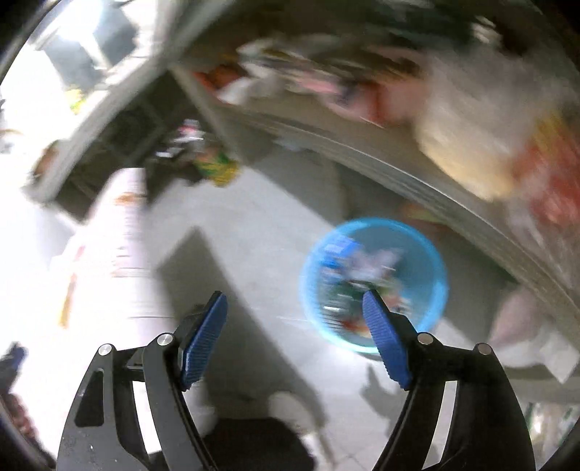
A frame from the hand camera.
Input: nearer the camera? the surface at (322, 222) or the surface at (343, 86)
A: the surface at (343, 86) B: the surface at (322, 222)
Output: A
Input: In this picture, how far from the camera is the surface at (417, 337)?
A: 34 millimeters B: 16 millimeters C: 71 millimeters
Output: C
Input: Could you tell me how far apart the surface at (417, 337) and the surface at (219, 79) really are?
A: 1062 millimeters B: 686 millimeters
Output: A
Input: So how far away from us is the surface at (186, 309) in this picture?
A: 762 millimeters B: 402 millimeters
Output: A
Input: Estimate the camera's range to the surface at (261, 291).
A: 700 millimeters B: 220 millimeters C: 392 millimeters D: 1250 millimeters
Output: A
